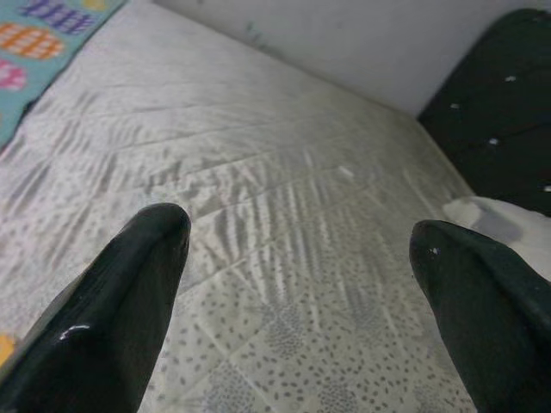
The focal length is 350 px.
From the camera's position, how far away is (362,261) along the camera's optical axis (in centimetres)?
66.0

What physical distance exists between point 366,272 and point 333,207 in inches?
6.42

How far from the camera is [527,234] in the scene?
751 millimetres

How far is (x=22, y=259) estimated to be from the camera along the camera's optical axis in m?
0.39

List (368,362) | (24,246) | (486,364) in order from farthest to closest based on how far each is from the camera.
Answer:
(368,362) → (24,246) → (486,364)

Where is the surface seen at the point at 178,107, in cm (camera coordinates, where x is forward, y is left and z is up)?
(76.0, 22.0, 21.9)

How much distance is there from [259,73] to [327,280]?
78.1 cm

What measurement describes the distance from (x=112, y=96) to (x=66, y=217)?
0.33 m

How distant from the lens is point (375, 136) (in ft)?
3.90

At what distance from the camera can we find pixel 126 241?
76 mm

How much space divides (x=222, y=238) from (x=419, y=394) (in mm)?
362

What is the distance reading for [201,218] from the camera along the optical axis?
0.56 m

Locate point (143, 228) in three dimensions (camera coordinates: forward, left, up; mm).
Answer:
(81, 32, -5)

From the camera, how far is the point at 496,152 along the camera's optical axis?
1180 mm

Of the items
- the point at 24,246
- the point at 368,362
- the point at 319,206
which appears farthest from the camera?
the point at 319,206

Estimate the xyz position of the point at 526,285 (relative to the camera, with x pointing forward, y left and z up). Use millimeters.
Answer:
(66, -47, -15)

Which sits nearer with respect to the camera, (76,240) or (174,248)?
(174,248)

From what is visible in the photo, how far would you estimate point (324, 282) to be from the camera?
0.57 meters

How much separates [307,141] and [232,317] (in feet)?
1.91

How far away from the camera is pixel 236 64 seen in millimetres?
1087

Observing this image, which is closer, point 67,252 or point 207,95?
point 67,252

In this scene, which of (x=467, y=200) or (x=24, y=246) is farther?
(x=467, y=200)

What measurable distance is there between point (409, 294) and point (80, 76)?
2.479 feet
